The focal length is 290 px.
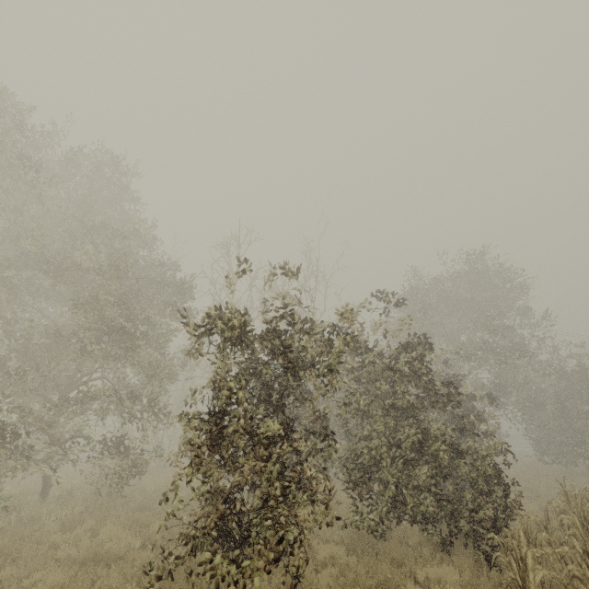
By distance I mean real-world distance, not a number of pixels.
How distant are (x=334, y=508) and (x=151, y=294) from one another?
11.1 metres

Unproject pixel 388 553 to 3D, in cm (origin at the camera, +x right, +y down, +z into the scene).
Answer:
(231, 634, 721)

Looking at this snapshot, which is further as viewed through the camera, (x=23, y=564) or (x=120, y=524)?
(x=120, y=524)

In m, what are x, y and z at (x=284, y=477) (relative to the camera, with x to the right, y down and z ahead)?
(-0.17, 3.20, 5.16)

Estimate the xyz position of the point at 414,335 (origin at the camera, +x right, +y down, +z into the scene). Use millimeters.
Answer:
(3232, 1102, 7926)

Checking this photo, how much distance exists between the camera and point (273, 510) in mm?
4297

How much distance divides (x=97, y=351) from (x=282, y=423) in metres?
8.27

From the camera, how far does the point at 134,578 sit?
18.3ft

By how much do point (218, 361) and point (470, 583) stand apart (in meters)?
6.36

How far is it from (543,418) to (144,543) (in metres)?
21.5

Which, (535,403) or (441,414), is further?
(535,403)

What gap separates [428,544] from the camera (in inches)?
274

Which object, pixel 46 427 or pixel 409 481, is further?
pixel 46 427

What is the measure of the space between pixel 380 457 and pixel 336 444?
2.85m

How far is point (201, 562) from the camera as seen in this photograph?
382 cm

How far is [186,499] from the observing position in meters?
11.0

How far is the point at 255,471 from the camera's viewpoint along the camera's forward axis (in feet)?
14.3

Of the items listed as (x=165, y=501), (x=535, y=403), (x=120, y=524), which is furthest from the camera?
(x=535, y=403)

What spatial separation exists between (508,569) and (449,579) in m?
1.49

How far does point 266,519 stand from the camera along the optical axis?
13.2 feet

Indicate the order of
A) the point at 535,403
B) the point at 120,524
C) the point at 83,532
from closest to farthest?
the point at 83,532 < the point at 120,524 < the point at 535,403

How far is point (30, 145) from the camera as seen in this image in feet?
37.7

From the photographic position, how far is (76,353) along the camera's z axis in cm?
985
